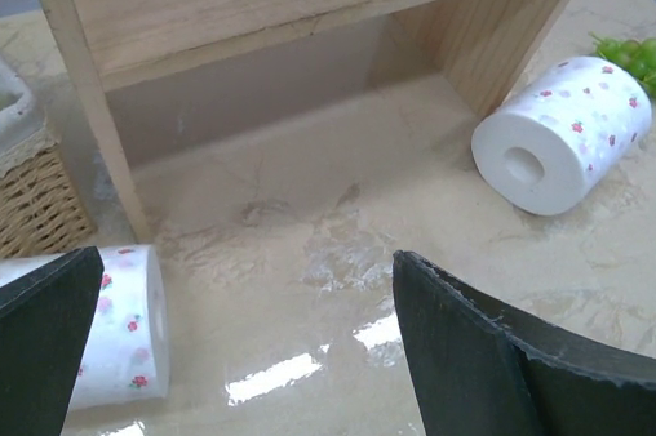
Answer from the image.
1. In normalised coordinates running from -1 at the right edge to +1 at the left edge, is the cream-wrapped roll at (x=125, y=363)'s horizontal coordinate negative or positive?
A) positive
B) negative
A)
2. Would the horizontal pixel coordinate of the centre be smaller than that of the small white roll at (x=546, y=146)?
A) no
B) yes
B)
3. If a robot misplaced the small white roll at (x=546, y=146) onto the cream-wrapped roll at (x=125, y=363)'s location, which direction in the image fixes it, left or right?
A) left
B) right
B)
